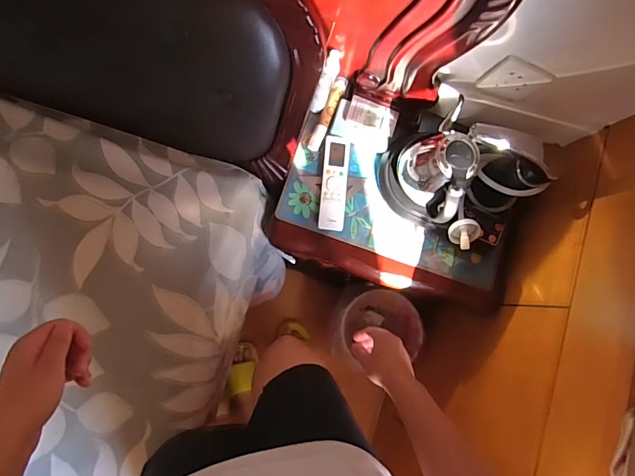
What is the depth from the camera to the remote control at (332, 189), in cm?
82.2
